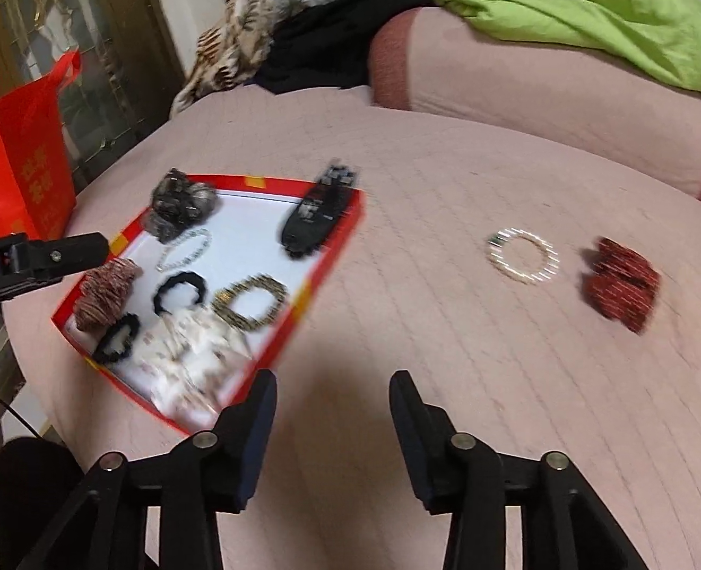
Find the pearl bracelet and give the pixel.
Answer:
[523, 255]

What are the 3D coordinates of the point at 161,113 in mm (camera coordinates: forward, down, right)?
(958, -655, -700)

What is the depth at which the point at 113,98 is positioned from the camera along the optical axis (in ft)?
2.540

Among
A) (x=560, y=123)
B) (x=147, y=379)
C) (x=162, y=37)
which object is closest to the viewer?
(x=147, y=379)

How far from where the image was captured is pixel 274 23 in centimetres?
60.4

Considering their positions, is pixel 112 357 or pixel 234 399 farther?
pixel 112 357

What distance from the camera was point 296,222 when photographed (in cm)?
27.5

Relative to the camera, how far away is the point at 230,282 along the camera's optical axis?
10.84 inches

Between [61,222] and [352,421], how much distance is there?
0.586m

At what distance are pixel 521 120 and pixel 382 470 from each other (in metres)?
0.565

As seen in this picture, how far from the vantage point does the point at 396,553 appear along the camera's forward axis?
0.135 m

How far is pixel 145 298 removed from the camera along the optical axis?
0.892 ft

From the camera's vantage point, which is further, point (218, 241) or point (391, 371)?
point (218, 241)

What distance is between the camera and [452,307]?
0.247 m

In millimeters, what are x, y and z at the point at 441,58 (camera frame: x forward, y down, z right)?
(462, -402, 167)

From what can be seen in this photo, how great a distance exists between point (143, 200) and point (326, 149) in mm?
295

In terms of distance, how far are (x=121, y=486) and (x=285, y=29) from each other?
87.2 cm

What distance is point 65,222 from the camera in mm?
419
